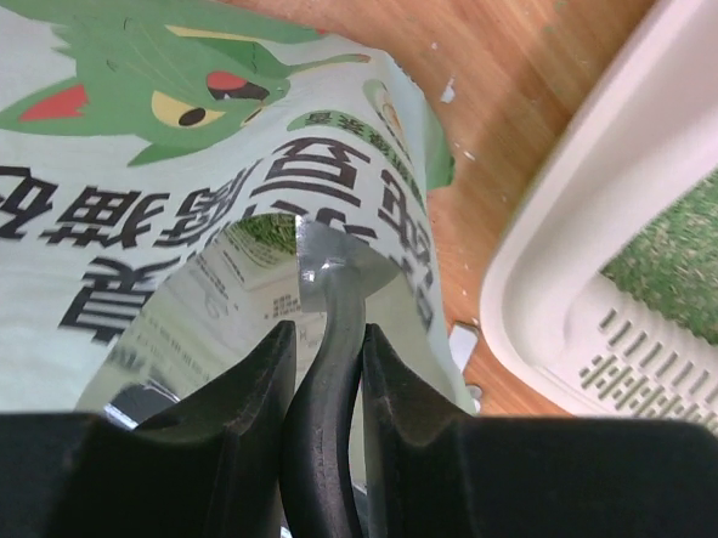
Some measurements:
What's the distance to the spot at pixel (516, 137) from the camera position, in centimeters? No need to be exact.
30 cm
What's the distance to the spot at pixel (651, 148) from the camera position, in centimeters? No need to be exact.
19 cm
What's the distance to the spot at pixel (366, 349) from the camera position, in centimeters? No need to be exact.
12 cm
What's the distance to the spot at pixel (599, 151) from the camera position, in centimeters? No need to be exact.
22 cm
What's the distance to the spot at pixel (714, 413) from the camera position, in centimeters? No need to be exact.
28 cm
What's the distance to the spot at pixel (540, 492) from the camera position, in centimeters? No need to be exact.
3 cm
